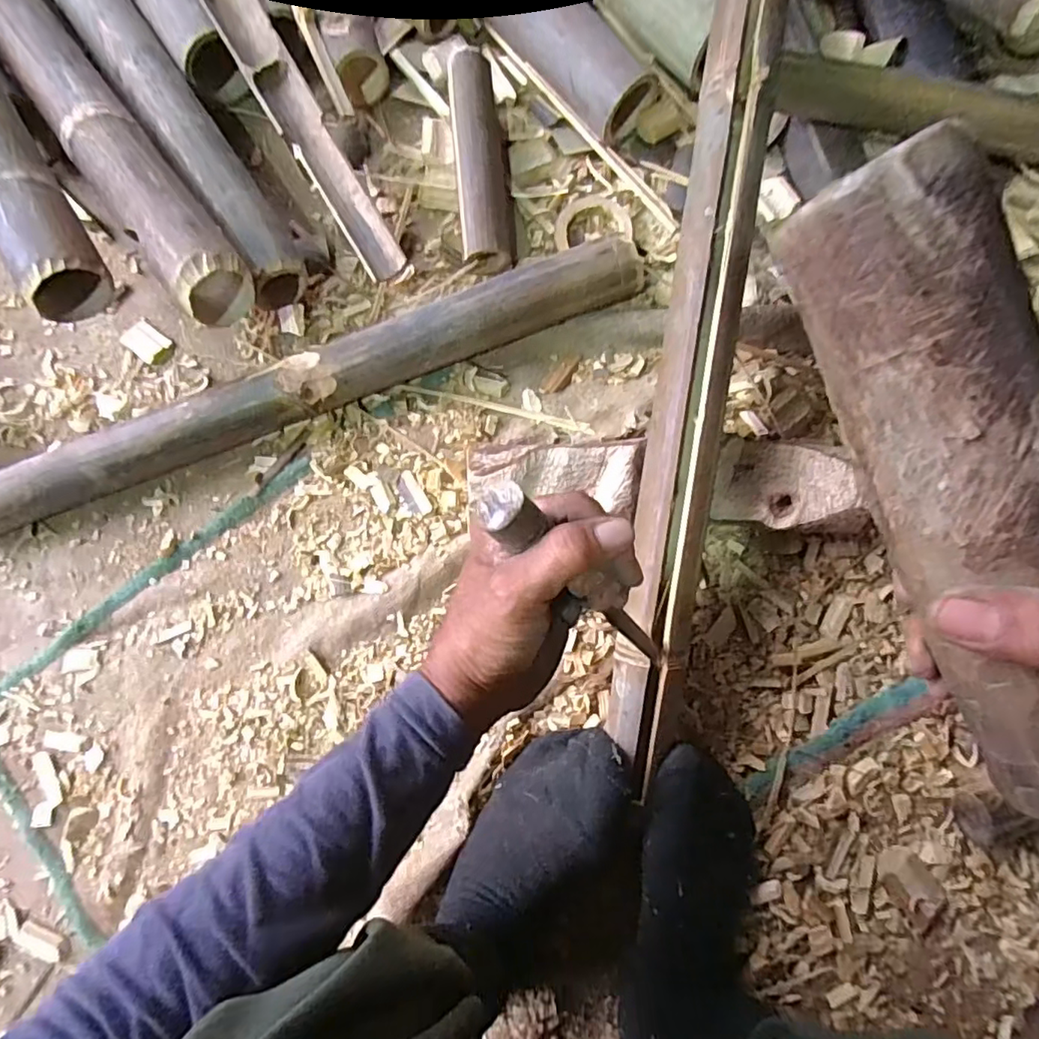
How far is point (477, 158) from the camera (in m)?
0.539
